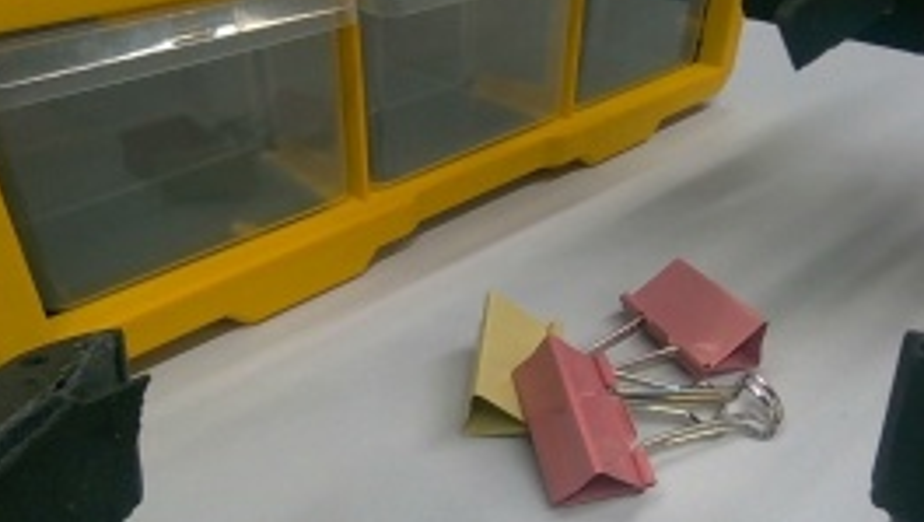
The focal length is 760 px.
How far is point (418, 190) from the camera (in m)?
0.301
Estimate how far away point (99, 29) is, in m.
0.196
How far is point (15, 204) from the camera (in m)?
0.206
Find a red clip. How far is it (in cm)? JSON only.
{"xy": [582, 439], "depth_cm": 19.3}
